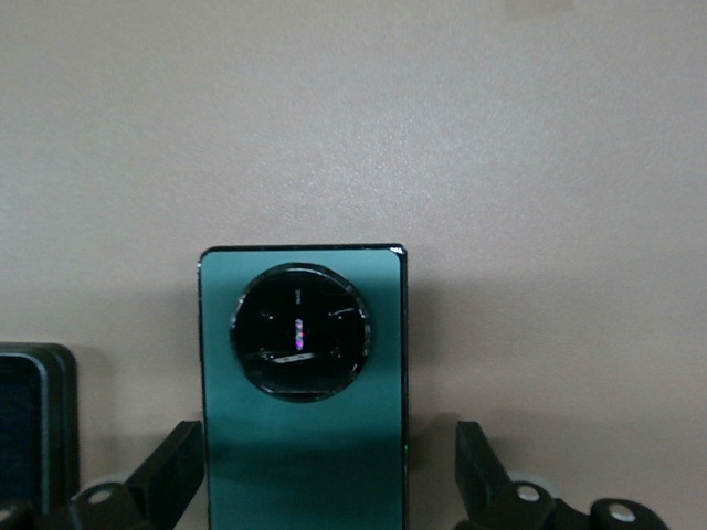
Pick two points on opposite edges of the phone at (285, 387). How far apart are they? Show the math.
Actual span ≈ 6.5 cm
Edge pixels: (203, 388), (406, 386)
Span in the image = sqrt((406 - 203)^2 + (388 - 386)^2) = 203 px
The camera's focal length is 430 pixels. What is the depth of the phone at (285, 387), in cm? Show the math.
Depth = focal length * actual span / span in the image = 430 * 6.5 / 203 = 13.8 cm
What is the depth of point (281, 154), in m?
0.150
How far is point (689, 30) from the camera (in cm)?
14.5
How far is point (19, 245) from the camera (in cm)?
15.4
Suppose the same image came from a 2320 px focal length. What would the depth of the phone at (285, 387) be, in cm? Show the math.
Depth = focal length * actual span / span in the image = 2320 * 6.5 / 203 = 74.3 cm
